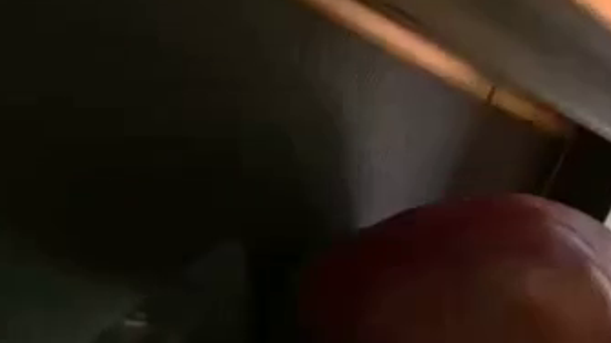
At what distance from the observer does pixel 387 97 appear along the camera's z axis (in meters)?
0.12

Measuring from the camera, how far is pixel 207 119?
0.370ft

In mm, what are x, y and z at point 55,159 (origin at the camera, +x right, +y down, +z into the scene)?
(-40, -2, 107)

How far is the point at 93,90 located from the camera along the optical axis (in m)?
0.11

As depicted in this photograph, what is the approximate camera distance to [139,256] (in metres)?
0.12

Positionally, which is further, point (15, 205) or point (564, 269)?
point (15, 205)

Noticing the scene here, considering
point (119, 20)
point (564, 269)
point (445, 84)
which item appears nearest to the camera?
point (564, 269)

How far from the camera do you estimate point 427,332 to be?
0.08 meters

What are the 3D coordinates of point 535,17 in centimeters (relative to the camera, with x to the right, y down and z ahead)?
(4.4, -3.0, 11.0)

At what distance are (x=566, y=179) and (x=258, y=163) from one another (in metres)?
0.08

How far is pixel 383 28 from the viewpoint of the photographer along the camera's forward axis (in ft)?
0.38

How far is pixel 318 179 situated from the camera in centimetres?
12.3

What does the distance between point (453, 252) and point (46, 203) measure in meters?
0.07

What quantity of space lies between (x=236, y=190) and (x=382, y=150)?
31 mm

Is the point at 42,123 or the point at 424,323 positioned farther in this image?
the point at 42,123

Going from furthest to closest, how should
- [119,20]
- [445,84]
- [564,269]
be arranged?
[445,84] > [119,20] > [564,269]

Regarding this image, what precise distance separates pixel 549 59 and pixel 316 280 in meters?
0.07

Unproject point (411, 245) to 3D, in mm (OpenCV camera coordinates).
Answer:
(16, 11, 89)

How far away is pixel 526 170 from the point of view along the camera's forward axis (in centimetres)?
13.8

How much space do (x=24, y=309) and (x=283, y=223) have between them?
1.86 inches

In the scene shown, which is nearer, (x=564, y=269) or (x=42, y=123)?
(x=564, y=269)

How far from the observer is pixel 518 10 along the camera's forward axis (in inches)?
4.27

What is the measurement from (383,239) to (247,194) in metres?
0.04
